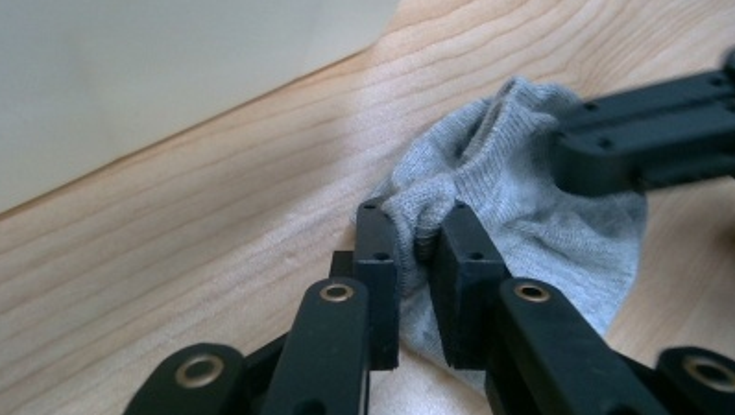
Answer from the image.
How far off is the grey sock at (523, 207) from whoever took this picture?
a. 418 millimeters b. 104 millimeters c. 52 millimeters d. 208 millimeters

b. 104 millimeters

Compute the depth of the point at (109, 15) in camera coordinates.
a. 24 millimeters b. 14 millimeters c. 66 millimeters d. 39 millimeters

c. 66 millimeters

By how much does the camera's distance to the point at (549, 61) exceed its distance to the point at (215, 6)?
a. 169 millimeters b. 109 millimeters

b. 109 millimeters

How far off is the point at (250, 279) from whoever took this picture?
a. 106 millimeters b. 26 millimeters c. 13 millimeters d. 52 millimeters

a. 106 millimeters

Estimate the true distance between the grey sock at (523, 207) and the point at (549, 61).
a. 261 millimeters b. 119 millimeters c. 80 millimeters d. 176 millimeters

b. 119 millimeters

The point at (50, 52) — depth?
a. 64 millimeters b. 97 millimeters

a. 64 millimeters

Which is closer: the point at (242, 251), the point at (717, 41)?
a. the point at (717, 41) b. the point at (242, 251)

b. the point at (242, 251)

